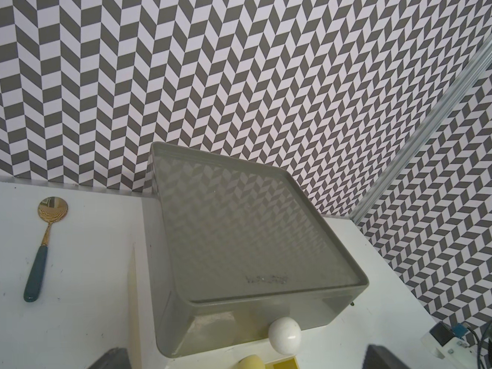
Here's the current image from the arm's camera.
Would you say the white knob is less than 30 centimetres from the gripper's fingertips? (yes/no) Yes
